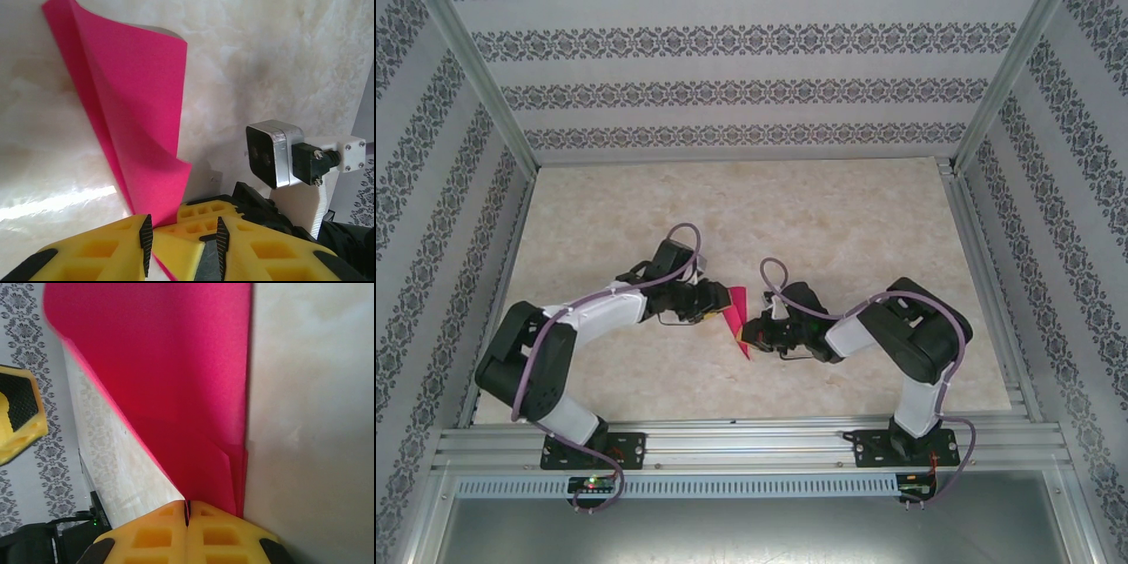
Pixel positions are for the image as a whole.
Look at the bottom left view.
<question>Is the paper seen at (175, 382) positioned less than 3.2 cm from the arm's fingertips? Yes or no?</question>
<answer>no</answer>
